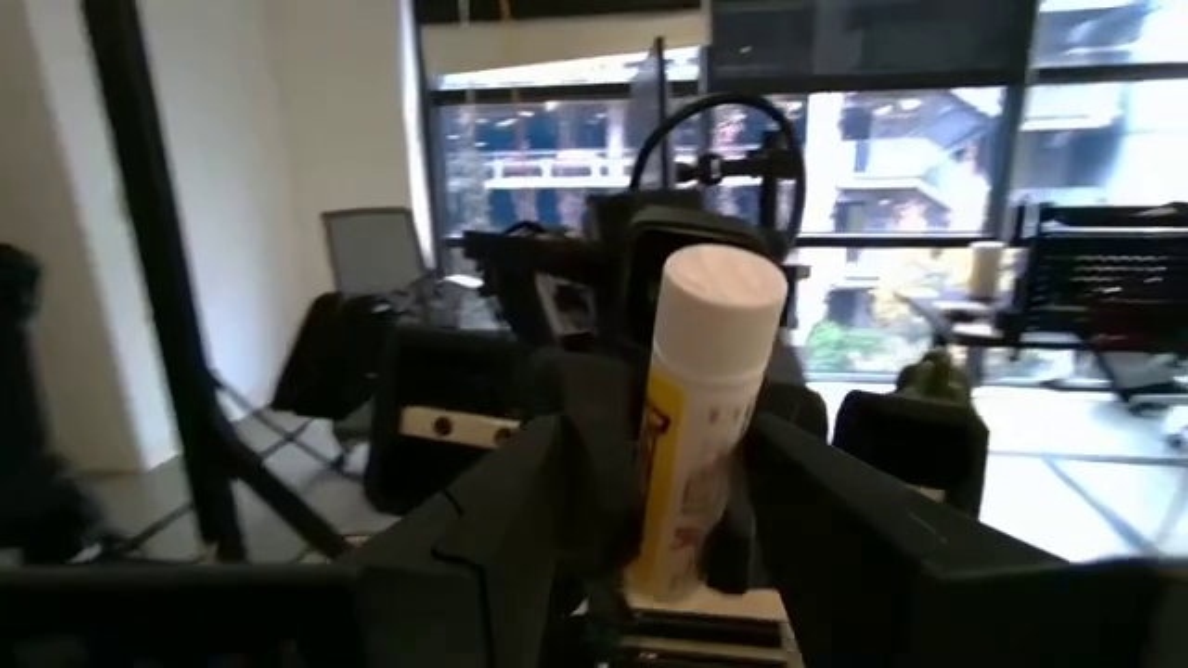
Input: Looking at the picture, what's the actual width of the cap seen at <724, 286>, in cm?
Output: 1.8 centimetres
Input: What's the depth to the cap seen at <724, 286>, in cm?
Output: 8.7 centimetres
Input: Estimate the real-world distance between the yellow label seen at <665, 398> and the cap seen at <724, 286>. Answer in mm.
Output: 20 millimetres
